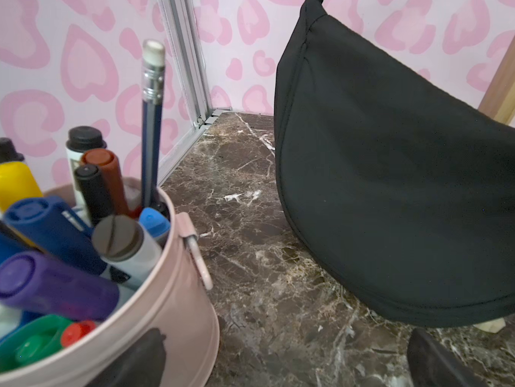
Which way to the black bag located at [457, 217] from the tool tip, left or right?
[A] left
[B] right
B
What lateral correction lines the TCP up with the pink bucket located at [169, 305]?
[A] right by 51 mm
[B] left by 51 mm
B
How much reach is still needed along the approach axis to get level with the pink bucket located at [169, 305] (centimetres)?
1.9 cm
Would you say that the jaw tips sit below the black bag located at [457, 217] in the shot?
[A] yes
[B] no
A
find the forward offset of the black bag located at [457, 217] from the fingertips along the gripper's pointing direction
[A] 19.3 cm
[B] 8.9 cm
B
